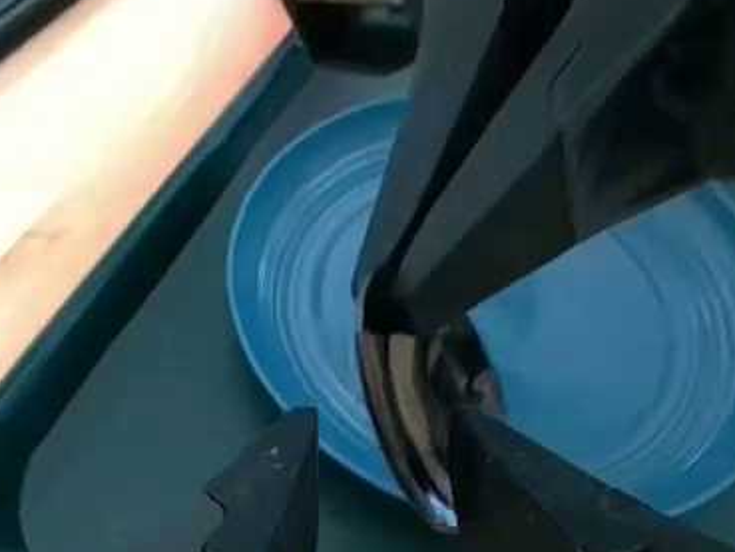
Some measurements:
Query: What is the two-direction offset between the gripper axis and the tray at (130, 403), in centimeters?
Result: 10.1 left and 7.8 down
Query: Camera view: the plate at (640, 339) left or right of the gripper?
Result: right
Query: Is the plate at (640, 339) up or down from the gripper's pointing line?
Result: down
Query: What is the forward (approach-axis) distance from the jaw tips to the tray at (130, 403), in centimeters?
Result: 17.4
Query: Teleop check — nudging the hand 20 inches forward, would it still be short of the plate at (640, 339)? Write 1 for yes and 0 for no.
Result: 0
